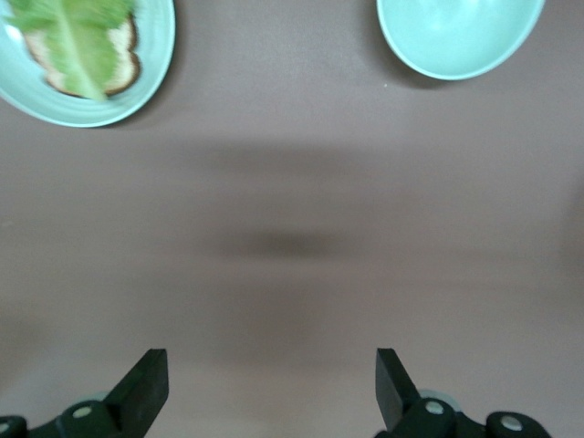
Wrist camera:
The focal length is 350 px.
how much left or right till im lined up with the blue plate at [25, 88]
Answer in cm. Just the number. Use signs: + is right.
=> -25
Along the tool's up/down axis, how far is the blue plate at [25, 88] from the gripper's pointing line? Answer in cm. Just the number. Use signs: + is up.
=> 18
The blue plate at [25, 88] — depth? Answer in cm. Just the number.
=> 34
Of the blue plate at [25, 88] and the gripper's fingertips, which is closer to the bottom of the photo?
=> the gripper's fingertips
